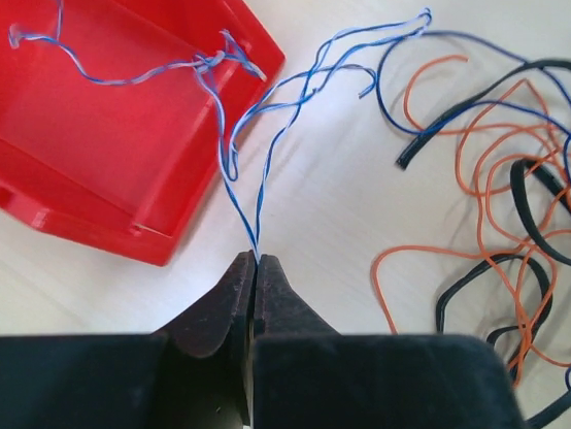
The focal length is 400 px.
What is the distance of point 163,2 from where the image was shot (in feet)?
0.63

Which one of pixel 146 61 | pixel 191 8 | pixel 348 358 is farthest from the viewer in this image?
pixel 146 61

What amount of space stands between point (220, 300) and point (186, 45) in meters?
0.17

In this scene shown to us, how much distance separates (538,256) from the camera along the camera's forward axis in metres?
0.23

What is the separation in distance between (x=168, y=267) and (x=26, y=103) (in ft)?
0.39

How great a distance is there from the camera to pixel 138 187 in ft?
0.71

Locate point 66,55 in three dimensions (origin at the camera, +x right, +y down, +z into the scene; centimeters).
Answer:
(-12.0, -8.7, 21.6)

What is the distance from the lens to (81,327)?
0.698ft

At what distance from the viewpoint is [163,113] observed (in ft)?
0.72

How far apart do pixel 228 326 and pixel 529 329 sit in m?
0.21

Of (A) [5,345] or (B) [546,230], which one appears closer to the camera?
(A) [5,345]

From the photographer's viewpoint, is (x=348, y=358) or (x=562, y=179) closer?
(x=348, y=358)

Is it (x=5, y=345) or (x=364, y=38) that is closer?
(x=5, y=345)

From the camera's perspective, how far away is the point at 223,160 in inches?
8.08

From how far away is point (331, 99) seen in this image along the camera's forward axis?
227 millimetres

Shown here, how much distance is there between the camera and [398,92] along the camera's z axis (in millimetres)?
230

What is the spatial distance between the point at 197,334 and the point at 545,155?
23.8 centimetres

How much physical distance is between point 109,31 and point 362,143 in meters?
0.15

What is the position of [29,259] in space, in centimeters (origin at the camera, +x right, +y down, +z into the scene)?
(-13.8, 2.4, 21.1)

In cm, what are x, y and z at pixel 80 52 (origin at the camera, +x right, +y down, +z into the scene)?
(-11.2, -8.9, 21.6)

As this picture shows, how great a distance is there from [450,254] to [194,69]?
0.18m

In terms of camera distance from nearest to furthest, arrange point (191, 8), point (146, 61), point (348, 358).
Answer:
point (348, 358) < point (191, 8) < point (146, 61)

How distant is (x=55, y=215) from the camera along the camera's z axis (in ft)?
0.47
